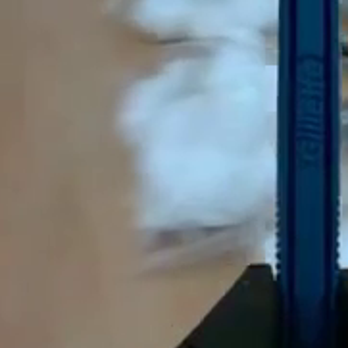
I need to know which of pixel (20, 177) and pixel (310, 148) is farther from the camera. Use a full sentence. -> Seen from the camera, of pixel (20, 177) and pixel (310, 148) the further one is pixel (20, 177).
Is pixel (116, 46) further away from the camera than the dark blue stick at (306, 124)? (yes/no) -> yes
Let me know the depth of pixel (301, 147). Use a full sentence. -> Pixel (301, 147) has a depth from the camera of 9.6 cm.
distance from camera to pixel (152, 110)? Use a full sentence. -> The camera's distance to pixel (152, 110) comes out to 26.6 cm.
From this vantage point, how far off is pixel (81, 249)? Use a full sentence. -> Relative to the camera, pixel (81, 249) sits at a depth of 27.0 cm.
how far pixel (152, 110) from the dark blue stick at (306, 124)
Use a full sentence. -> The straight-line distance between pixel (152, 110) and the dark blue stick at (306, 124) is 17.4 cm.
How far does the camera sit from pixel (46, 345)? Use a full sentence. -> The estimated depth of pixel (46, 345) from the camera is 25.4 cm.
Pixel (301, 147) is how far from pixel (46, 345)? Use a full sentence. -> Taking depth into account, pixel (46, 345) and pixel (301, 147) are 18.8 cm apart.
